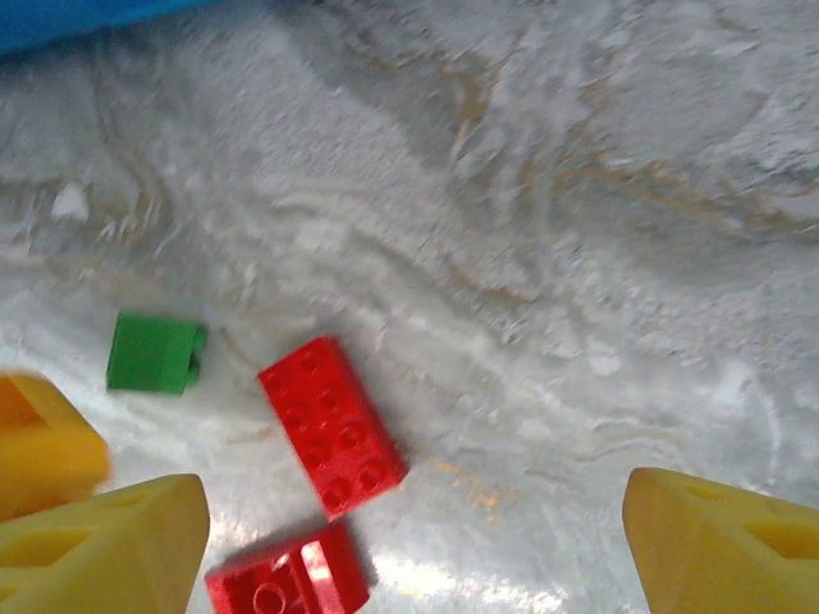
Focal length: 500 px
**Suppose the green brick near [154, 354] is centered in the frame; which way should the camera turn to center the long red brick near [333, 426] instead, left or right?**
Right

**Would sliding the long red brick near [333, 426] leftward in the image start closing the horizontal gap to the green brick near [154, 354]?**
Yes

